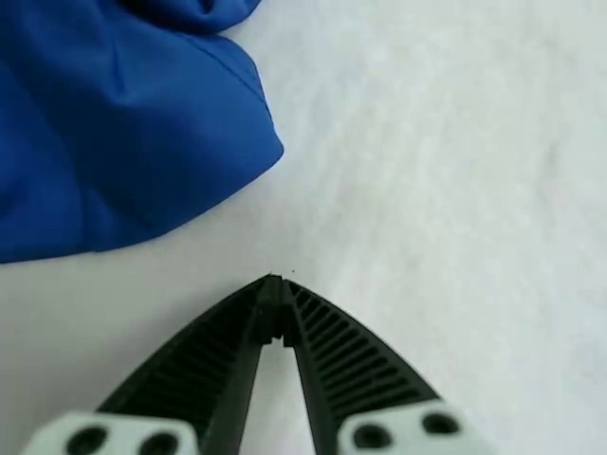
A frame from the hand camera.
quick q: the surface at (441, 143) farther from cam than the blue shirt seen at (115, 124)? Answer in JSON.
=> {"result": true}
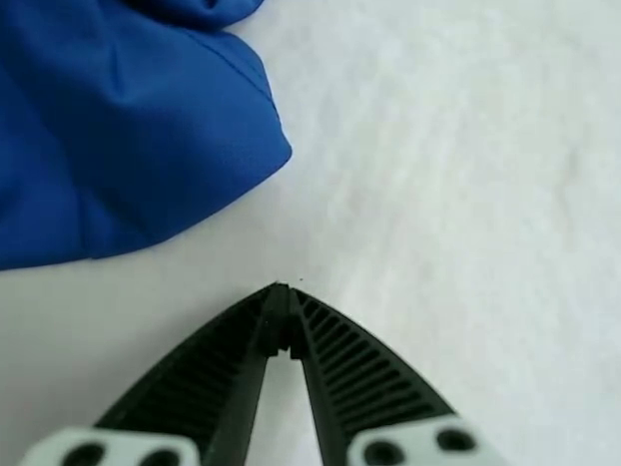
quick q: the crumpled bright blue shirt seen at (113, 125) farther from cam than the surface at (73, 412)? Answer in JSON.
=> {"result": false}
